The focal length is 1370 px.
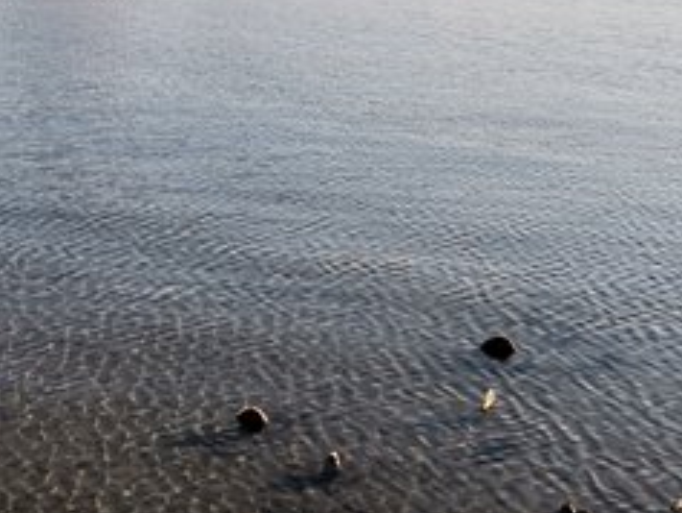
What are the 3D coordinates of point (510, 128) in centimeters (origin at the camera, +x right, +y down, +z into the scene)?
(332, -251, 2731)

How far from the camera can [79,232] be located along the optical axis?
18771 millimetres

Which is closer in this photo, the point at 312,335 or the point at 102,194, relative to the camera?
the point at 312,335

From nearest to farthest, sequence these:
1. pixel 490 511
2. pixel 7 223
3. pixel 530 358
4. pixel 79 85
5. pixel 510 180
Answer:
pixel 490 511, pixel 530 358, pixel 7 223, pixel 510 180, pixel 79 85

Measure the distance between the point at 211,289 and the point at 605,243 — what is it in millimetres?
5978

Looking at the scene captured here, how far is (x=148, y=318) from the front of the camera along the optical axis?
15.7 m

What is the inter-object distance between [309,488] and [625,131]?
17.3 m

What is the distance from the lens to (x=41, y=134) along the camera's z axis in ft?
80.6

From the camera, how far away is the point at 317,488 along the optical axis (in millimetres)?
11914

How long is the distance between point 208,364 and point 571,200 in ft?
29.4

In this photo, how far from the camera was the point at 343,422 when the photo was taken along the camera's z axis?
43.6 feet

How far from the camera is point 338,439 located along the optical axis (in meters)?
12.9

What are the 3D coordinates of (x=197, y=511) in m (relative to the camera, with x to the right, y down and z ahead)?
(-1.20, 2.12, 11.37)

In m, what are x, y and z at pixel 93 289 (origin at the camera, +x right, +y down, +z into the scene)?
(-3.01, 0.40, 16.53)

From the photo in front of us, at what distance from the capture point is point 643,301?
17211 millimetres

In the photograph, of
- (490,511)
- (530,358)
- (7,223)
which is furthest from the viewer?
(7,223)

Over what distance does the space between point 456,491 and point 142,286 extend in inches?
239

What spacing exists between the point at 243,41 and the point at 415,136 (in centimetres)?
1271

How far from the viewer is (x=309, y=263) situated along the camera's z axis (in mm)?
18009

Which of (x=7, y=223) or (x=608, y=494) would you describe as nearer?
(x=608, y=494)

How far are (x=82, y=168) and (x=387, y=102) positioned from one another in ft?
30.2

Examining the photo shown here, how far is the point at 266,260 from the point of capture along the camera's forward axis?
708 inches

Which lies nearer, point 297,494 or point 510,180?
point 297,494
